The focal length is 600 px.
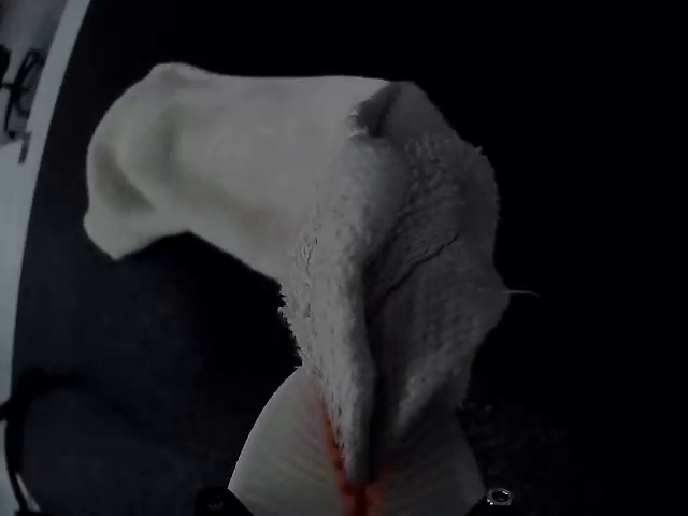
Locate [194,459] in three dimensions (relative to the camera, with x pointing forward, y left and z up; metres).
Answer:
(0.331, 0.095, -0.115)

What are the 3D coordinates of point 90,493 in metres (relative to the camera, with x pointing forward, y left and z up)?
(0.432, 0.226, -0.195)

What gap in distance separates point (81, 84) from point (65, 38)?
0.738 feet

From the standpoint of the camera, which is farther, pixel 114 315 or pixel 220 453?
pixel 114 315

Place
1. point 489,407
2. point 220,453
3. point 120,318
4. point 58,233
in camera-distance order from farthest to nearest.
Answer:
1. point 58,233
2. point 120,318
3. point 220,453
4. point 489,407

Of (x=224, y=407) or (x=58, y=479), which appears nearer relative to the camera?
(x=224, y=407)

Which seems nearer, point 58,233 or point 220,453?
point 220,453

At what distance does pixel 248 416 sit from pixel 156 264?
0.14m

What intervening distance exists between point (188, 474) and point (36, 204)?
1.390ft

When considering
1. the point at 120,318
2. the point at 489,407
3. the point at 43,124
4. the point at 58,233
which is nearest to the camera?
the point at 489,407

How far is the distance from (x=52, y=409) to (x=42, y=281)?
135 mm

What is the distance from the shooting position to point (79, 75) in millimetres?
562

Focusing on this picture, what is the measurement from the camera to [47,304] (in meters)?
0.52

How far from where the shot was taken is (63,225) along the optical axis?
20.24 inches

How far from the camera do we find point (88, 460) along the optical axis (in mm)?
435

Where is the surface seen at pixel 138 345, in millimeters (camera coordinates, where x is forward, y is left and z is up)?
(388, 149, -53)

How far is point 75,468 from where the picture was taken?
45.5cm

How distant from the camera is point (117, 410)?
0.40 m

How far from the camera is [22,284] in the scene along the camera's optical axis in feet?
1.97

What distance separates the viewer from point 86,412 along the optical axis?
441 millimetres

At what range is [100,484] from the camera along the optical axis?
418 mm

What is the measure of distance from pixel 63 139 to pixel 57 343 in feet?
0.73

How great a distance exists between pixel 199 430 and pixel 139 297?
115 mm
